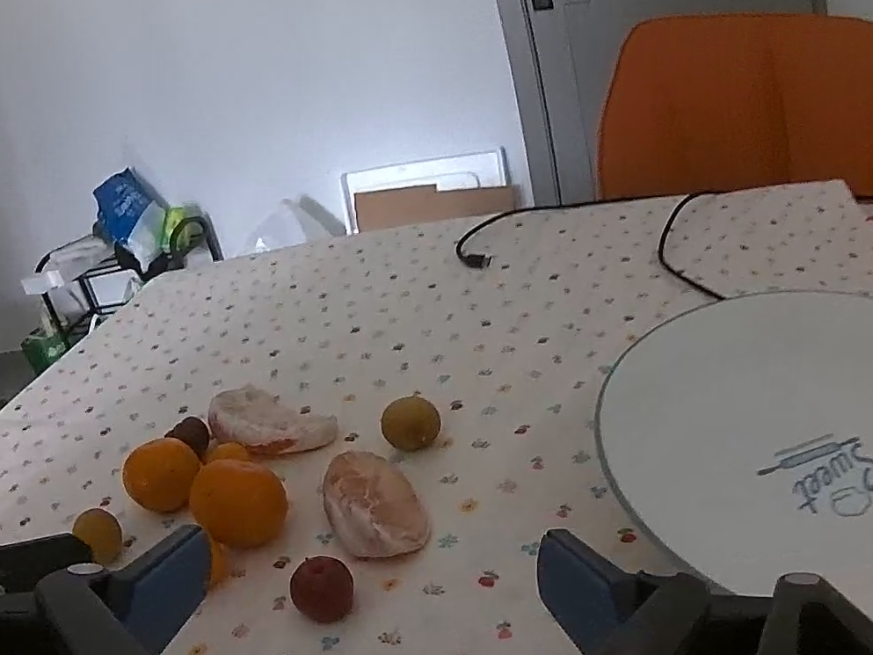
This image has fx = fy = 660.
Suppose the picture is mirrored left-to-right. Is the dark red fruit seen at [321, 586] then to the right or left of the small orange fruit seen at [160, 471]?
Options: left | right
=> left
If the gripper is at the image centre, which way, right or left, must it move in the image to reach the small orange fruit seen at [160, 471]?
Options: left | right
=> left
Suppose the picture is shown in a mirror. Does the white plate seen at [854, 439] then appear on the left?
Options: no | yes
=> yes
